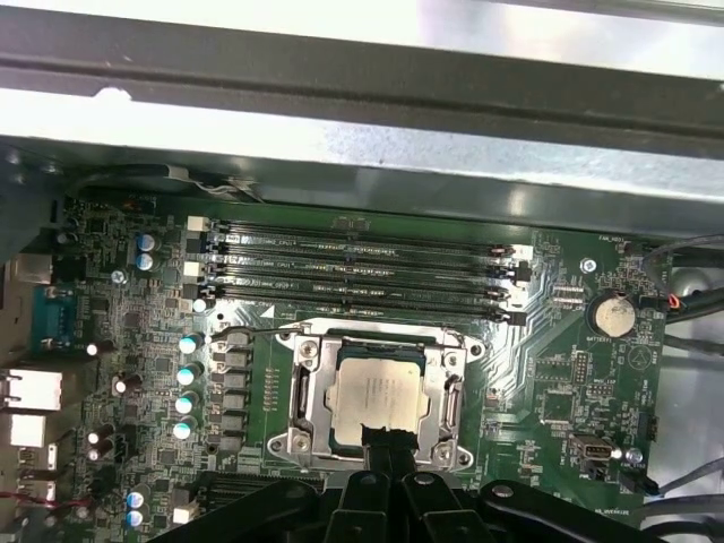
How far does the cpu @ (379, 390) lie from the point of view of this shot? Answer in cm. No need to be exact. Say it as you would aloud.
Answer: twenty-two centimetres
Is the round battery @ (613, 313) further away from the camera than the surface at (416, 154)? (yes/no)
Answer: yes
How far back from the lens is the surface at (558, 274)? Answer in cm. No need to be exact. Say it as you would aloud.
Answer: twenty-two centimetres
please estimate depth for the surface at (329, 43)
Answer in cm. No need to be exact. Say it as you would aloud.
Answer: seven centimetres
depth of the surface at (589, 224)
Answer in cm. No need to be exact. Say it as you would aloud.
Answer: twenty centimetres
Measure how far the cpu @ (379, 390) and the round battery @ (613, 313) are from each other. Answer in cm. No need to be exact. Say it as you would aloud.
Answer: twelve centimetres
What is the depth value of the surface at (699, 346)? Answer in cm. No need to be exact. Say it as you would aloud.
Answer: twenty-five centimetres
